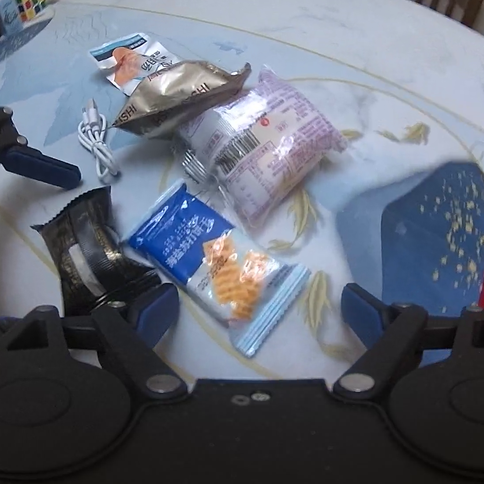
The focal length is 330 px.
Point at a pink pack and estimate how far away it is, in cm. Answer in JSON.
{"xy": [268, 144], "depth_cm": 17.4}
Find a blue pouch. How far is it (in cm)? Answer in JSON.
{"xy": [189, 234], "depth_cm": 16.3}
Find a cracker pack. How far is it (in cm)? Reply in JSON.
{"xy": [224, 258], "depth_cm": 15.6}
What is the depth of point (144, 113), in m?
0.186
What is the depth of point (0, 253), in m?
0.167
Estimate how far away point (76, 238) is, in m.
0.144
